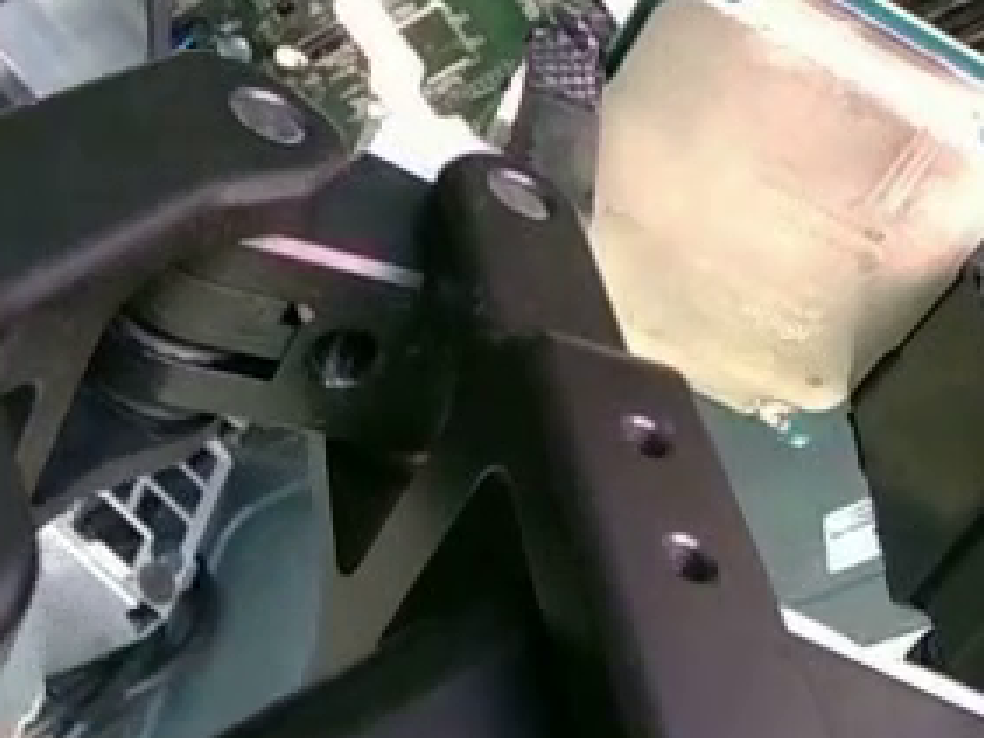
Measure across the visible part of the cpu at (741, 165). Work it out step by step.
True size ≈ 4.2 cm
Edges: (603, 85), (942, 282)
Size in pixels = √((942 - 603)² + (282 - 85)²) = 392 px
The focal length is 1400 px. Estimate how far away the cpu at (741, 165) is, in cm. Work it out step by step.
Distance from the camera = focal length · true size / size in pixels = 1400 · 4.2 / 392 = 15.0 cm
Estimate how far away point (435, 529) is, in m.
0.09
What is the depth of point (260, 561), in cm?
38.3
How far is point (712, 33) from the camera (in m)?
0.13
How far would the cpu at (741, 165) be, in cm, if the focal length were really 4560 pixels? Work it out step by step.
Distance from the camera = focal length · true size / size in pixels = 4560 · 4.2 / 392 = 48.9 cm
